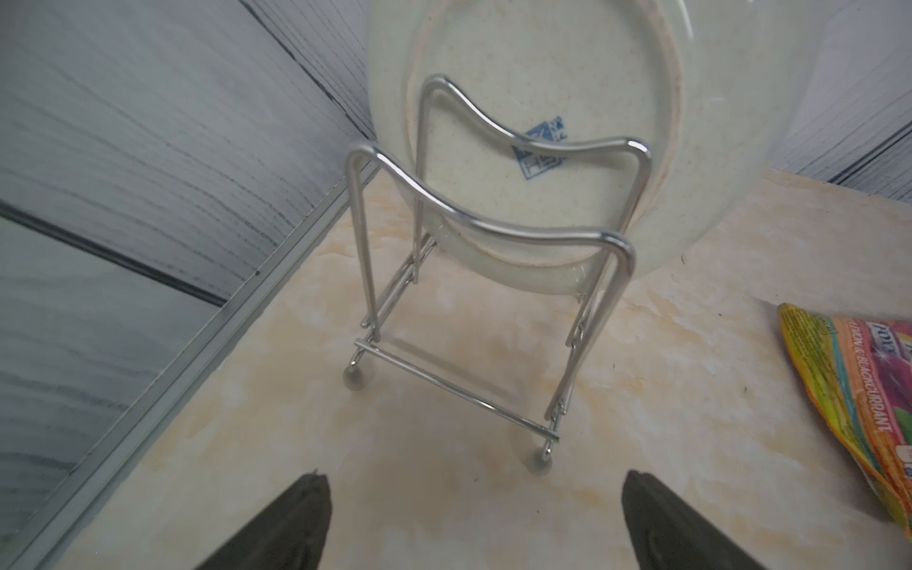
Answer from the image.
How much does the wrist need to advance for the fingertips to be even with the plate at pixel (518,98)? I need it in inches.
2.7in
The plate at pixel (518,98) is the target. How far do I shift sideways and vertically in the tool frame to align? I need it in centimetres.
1.8cm right / 9.7cm up
